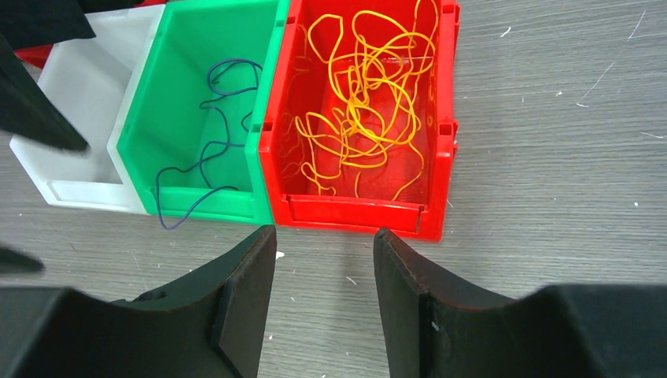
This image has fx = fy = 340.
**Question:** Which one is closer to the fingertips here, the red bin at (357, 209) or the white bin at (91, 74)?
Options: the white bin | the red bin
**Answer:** the red bin

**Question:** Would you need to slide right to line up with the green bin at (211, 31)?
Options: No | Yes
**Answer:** No

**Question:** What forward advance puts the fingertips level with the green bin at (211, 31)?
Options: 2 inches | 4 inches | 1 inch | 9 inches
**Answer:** 9 inches

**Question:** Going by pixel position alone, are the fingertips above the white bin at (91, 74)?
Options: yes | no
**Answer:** no

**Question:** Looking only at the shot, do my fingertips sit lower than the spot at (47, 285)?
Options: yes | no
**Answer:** no

